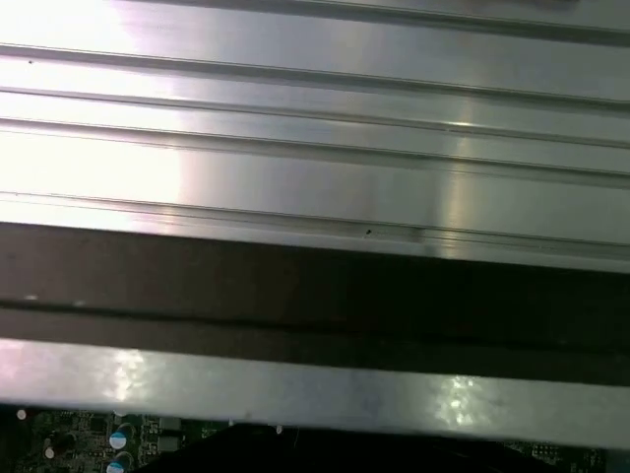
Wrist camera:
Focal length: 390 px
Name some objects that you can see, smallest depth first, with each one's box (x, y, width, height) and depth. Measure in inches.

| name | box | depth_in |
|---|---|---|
| green circuit board | [12, 411, 216, 62] | 7.4 |
| silver metal bar | [0, 0, 630, 101] | 8.3 |

